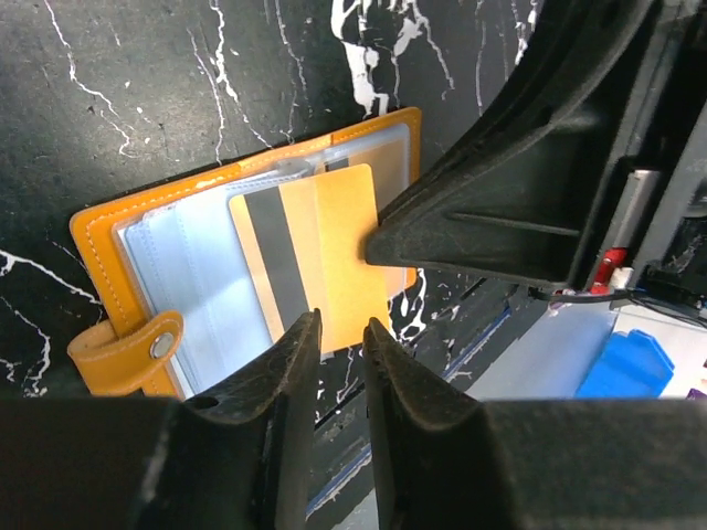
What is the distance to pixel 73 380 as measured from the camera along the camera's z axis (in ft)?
0.48

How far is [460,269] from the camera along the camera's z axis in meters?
0.18

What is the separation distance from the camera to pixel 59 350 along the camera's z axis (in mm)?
140

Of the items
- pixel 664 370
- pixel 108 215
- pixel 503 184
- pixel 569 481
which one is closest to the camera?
pixel 569 481

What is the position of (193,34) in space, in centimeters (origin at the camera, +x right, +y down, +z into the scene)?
(-4.7, -7.2, 13.2)

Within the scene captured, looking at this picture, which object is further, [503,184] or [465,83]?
[465,83]

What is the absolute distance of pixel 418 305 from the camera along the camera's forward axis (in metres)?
0.29

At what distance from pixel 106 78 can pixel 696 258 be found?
0.45m

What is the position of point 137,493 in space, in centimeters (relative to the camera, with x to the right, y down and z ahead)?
(-1.4, 1.6, 3.0)

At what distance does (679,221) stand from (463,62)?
0.13m

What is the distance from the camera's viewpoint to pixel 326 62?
16.8 centimetres

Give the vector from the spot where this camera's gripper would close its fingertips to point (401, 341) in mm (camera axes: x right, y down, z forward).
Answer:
(40, 31, 144)

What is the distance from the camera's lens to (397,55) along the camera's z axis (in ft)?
0.63

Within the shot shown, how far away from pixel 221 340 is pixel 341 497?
20.9 cm

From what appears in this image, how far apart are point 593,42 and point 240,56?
112 mm

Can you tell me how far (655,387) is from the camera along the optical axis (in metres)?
0.77

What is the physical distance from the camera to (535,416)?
33 mm

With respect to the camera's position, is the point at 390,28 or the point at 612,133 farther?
the point at 390,28

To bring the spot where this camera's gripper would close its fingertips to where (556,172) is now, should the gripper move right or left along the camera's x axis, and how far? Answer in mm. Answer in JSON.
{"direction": "right", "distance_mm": 79}

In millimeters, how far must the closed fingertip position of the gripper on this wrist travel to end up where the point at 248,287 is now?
44

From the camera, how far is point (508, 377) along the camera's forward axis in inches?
19.39

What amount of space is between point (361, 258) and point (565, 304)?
0.45m

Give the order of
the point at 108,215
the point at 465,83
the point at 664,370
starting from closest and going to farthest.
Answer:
the point at 108,215 → the point at 465,83 → the point at 664,370

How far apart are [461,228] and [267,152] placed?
0.08m

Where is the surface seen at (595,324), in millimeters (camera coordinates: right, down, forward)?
(423, 94, 725)

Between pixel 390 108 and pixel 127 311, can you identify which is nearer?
pixel 127 311

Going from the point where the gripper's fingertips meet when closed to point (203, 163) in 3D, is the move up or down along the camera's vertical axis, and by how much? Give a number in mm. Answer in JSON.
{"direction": "up", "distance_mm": 55}
